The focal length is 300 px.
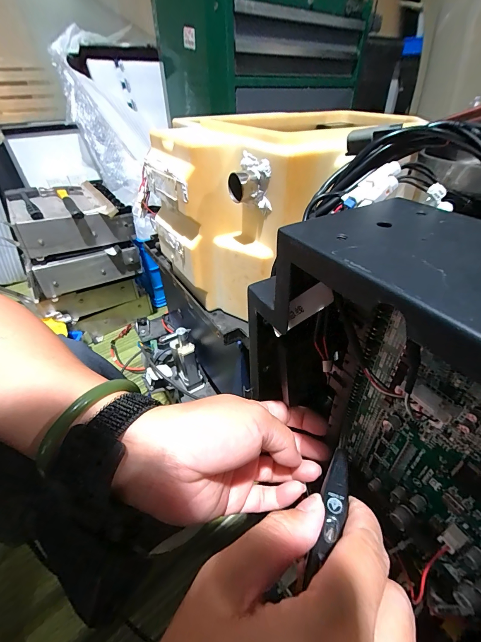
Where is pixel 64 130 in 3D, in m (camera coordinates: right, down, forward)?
(-0.786, -0.847, 1.368)

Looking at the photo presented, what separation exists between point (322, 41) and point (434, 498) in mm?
1581

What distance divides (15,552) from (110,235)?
2.259 ft

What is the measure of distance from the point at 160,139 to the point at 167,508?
40.8cm

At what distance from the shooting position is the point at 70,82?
4.199 feet

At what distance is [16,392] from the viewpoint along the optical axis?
17.5 cm

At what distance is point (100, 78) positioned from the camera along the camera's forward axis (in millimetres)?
1372

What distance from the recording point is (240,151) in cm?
33.7

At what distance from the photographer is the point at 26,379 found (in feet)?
0.590

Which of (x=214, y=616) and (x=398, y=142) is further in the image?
(x=398, y=142)

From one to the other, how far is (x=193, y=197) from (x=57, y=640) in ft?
2.213

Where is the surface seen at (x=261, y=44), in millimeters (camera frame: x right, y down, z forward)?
(76, -995, 1088)

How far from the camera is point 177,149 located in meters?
0.353

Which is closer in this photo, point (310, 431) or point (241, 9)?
point (310, 431)

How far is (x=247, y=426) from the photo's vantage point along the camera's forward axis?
0.159 metres

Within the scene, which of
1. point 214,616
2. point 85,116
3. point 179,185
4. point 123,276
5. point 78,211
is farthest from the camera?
point 85,116

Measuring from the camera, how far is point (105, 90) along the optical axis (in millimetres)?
1377

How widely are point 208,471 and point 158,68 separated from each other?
1.675 metres

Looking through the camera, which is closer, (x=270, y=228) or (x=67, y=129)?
(x=270, y=228)

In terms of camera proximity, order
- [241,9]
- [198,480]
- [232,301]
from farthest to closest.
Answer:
1. [241,9]
2. [232,301]
3. [198,480]

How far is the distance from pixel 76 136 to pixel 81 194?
74.2cm

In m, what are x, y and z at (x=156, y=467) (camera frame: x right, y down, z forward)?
(-0.041, 0.072, 0.146)

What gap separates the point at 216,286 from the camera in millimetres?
433
